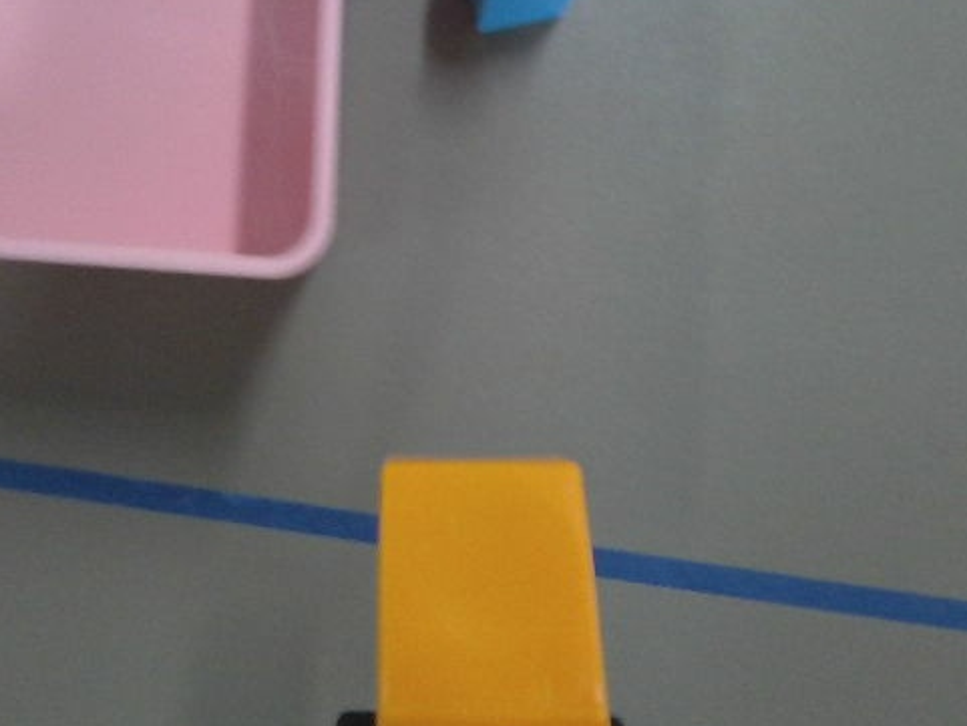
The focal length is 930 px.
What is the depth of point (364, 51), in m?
0.32
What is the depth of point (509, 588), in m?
0.14
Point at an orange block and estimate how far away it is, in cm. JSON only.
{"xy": [489, 602], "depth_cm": 14.1}
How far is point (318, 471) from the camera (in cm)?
31.2
